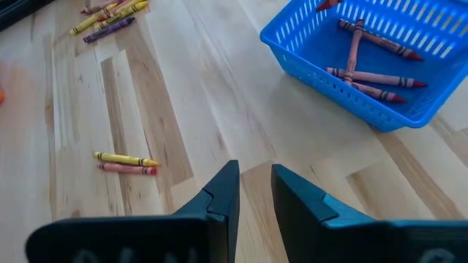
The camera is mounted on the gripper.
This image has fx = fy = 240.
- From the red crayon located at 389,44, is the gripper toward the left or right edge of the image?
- left
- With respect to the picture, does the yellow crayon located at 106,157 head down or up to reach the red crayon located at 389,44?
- up
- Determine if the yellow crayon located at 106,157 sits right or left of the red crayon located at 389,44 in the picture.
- left
